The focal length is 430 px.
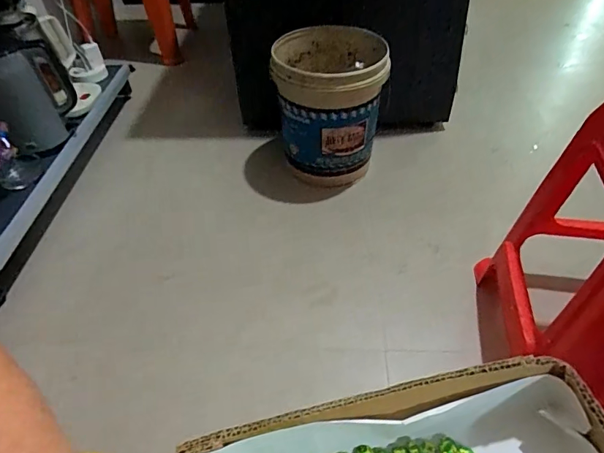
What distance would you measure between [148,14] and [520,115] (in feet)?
4.862

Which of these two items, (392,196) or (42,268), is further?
(392,196)

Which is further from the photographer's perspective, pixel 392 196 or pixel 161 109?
pixel 161 109

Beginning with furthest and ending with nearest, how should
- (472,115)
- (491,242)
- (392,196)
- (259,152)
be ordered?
(472,115)
(259,152)
(392,196)
(491,242)

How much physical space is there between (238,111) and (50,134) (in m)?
0.533

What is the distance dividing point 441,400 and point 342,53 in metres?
0.965

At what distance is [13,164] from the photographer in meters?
0.966

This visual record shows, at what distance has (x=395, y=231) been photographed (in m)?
1.006

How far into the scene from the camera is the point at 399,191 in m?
1.097

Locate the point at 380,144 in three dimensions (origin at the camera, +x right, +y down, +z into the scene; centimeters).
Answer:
(22.8, -23.8, 123.4)

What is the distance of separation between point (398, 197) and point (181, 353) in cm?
62.9

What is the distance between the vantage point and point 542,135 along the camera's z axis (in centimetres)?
131.2

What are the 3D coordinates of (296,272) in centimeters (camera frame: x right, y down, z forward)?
(-1.2, 10.3, 94.8)

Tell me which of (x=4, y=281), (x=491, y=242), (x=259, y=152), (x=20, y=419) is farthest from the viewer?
(x=259, y=152)

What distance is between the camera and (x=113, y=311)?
0.902 meters

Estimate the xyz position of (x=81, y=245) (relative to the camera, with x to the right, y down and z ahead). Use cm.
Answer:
(-52.7, 4.5, 101.7)

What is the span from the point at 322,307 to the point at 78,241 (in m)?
0.610

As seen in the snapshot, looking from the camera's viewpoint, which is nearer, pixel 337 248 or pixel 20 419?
pixel 20 419

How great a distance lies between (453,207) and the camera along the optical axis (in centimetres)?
105.5

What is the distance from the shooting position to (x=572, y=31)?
1.703m

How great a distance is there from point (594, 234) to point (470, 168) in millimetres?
376

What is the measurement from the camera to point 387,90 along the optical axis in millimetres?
1166

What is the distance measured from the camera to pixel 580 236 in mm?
845
